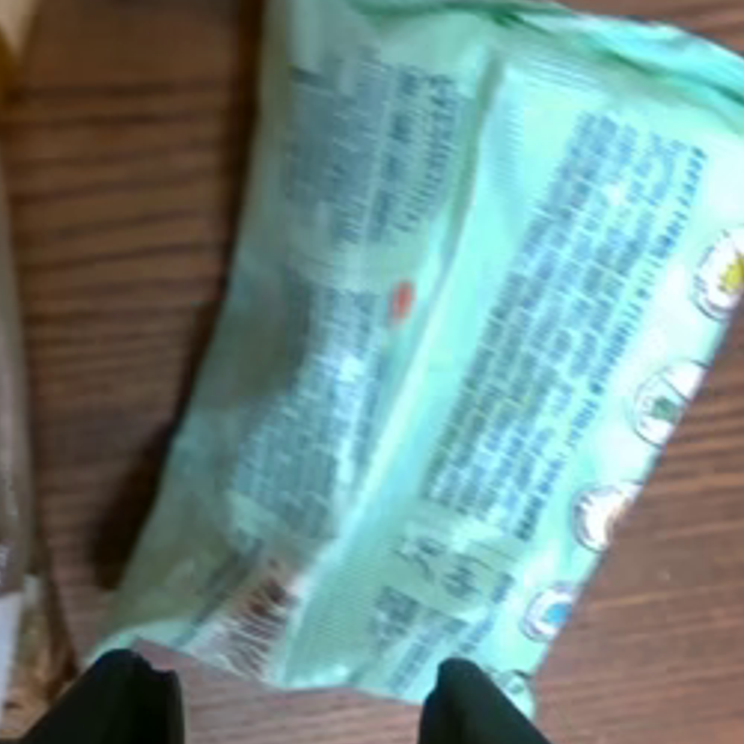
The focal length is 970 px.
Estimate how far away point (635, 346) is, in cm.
13.1
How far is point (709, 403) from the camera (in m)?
0.169
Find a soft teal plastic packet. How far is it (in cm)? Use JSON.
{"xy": [528, 162], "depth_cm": 12.1}
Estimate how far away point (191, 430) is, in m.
0.150
